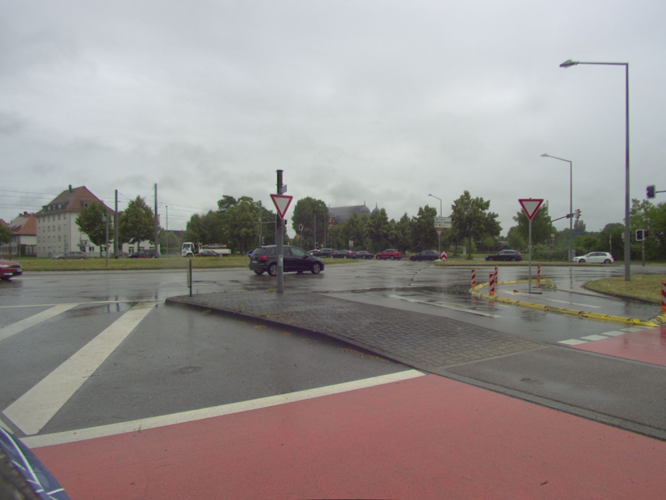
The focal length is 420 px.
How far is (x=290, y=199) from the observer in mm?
12887

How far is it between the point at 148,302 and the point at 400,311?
307 inches

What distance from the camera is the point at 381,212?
7901 cm

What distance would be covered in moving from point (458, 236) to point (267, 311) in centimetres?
5908

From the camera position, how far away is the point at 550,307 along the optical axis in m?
9.81

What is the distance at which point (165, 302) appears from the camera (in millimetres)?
11180

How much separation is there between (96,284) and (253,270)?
6767 mm

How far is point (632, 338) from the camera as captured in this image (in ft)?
30.8

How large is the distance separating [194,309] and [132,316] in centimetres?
130

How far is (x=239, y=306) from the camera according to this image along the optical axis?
32.1ft

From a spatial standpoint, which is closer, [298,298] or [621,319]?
[621,319]

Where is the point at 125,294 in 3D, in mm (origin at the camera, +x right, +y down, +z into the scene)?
(-6974, 1462, 14317)

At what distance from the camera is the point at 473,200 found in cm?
6123

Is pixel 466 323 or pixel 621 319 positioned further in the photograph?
pixel 466 323

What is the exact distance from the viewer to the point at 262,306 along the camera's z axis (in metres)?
9.67

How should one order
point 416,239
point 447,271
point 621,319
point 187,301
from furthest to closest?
point 416,239, point 447,271, point 187,301, point 621,319

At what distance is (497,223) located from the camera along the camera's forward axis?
62.6m

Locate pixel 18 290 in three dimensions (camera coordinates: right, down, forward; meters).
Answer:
(-11.83, 1.47, 16.19)

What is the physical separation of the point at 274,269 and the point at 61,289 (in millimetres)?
9101

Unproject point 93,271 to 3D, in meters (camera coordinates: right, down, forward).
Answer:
(-14.08, 1.23, 25.02)

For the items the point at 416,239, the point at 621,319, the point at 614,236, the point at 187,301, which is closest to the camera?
the point at 621,319

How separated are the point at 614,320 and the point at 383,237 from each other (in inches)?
2762
